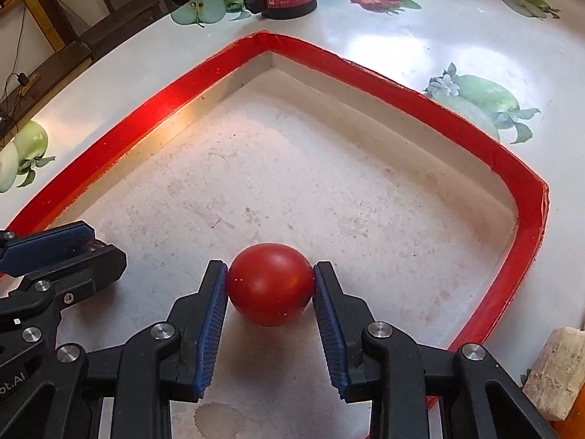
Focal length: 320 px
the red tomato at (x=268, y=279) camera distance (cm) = 11
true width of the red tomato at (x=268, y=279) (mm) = 31
